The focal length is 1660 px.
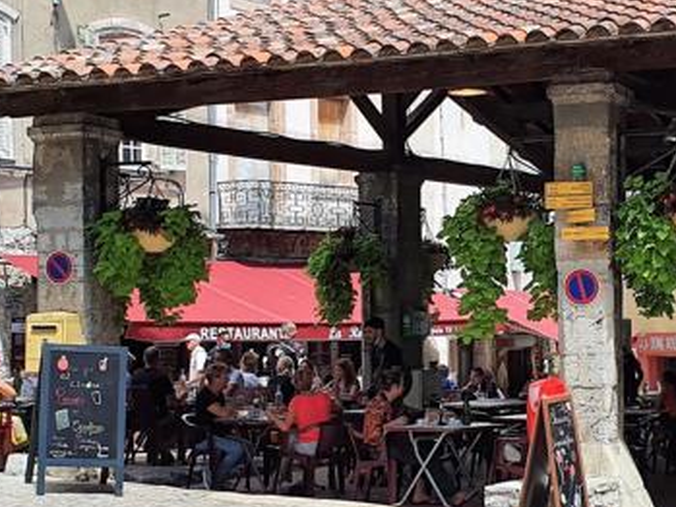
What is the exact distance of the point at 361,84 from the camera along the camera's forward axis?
11.6m

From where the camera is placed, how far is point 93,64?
12.2m

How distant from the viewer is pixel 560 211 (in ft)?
35.4

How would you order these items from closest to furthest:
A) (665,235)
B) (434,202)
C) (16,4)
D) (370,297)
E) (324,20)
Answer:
(665,235), (324,20), (370,297), (16,4), (434,202)

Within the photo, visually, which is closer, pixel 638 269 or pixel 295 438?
pixel 638 269

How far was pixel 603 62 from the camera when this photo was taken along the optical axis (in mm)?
10673

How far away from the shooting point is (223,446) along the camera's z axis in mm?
13414

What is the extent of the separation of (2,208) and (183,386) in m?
8.65

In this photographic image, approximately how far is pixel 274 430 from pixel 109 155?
2.58 m

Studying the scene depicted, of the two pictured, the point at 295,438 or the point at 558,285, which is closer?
the point at 558,285

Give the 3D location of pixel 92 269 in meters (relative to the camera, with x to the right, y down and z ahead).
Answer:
(-1.91, 0.13, 13.23)

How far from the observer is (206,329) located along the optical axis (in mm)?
22395

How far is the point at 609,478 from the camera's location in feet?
34.4

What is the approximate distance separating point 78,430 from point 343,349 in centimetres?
1748

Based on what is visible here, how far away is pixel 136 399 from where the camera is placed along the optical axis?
14318 millimetres

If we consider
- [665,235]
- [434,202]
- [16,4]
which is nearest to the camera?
[665,235]

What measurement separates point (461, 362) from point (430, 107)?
20428 mm

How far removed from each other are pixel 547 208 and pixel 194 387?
215 inches

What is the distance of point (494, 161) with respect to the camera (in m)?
36.6

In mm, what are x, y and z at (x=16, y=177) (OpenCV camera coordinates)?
(-4562, -1092, 24193)

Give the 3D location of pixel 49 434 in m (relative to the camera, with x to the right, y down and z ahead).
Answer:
(-2.10, 1.32, 12.38)

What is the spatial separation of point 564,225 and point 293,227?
1742 centimetres

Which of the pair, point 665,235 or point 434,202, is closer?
point 665,235
